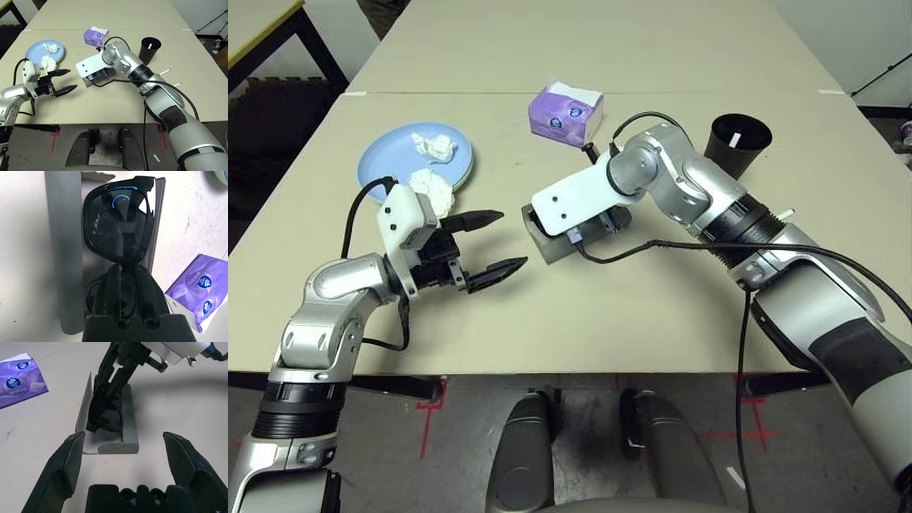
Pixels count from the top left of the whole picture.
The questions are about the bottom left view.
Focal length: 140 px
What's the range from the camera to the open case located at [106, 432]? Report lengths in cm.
20.4cm
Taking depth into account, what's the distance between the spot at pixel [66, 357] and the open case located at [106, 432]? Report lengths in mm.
405mm
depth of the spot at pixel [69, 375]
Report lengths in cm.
38.2cm
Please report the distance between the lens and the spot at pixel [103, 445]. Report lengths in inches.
7.5in
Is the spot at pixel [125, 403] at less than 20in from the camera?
yes
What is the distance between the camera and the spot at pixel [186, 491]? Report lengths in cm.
5.9cm
